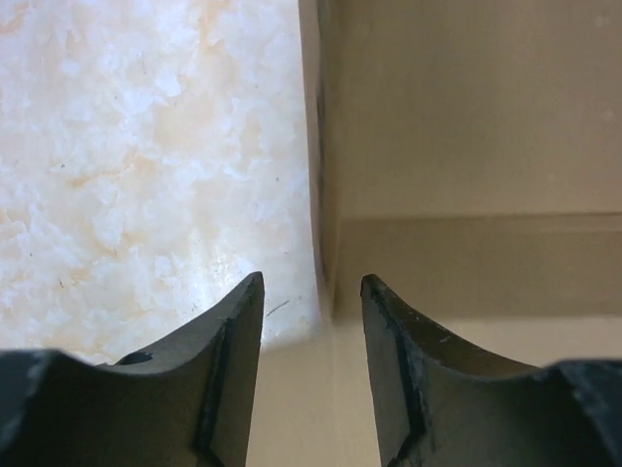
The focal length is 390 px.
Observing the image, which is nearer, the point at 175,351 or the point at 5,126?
the point at 175,351

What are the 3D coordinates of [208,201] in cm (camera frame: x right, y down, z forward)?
(-7.3, -2.3, 27.7)

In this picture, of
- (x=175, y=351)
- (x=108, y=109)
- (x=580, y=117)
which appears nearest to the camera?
(x=175, y=351)

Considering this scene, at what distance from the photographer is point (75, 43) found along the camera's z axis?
0.942 feet

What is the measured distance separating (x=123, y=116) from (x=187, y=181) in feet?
0.23

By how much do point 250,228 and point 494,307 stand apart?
0.17 m

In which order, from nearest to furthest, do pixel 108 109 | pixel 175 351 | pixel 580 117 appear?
pixel 175 351 < pixel 580 117 < pixel 108 109

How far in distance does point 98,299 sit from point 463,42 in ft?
1.03

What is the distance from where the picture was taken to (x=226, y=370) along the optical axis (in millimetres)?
90

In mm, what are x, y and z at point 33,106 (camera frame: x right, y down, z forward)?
(-213, -98, 297)

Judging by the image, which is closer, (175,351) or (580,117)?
(175,351)

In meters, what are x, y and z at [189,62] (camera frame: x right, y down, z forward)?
(-0.085, -0.120, 0.272)

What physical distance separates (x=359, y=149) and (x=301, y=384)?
168 millimetres

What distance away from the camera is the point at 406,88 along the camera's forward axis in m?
0.24

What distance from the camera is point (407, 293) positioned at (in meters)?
0.25

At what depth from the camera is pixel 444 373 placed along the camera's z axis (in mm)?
60

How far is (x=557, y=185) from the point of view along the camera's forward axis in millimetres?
233

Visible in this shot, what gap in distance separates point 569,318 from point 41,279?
1.253 ft

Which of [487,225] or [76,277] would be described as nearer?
[487,225]

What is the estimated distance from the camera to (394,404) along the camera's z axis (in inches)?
3.68

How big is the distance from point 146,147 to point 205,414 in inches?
9.89

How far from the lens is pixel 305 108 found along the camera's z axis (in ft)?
0.85

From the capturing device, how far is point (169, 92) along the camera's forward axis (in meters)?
0.28
